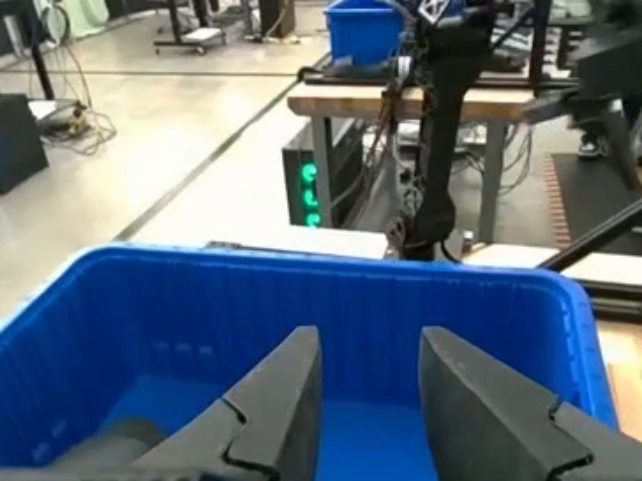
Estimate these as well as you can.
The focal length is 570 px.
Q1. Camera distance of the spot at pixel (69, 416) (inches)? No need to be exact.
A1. Approximately 24 inches.

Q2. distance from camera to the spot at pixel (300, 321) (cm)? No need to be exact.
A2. 61 centimeters or so.

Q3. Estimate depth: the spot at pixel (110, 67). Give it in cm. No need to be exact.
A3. About 565 centimeters from the camera.

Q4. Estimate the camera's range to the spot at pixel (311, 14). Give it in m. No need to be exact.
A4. Somewhere near 6.59 meters.

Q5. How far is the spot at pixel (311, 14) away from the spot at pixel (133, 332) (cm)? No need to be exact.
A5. roughly 647 centimeters

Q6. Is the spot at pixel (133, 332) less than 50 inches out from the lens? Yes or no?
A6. yes

